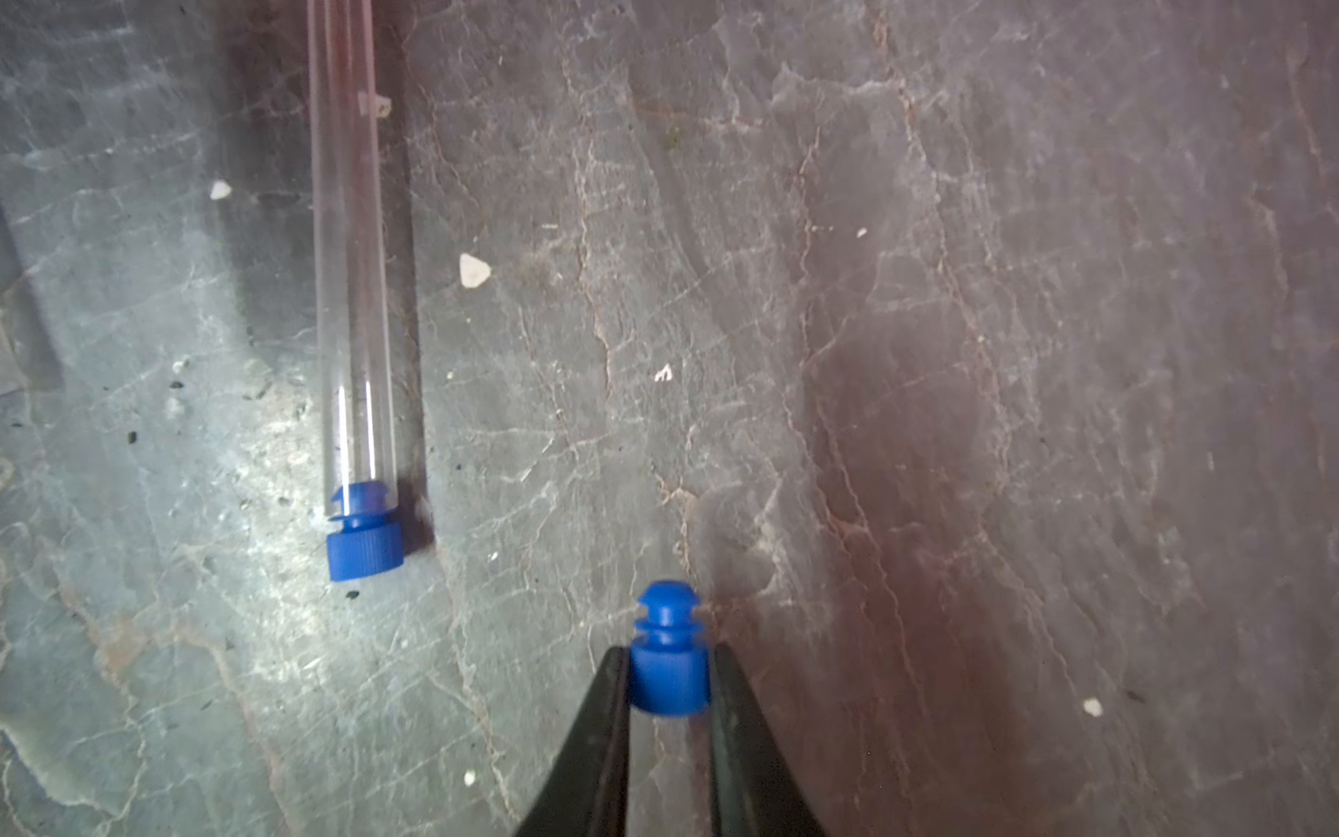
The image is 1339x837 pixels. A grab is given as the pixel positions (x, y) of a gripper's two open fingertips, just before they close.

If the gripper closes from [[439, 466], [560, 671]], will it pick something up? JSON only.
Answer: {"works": false, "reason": "misses"}

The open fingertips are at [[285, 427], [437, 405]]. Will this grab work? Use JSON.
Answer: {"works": false, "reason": "misses"}

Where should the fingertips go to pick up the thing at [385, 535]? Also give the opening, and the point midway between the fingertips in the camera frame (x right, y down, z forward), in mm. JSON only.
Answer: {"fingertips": [[294, 529], [454, 514]], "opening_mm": 37, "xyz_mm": [-72, 26, 119]}

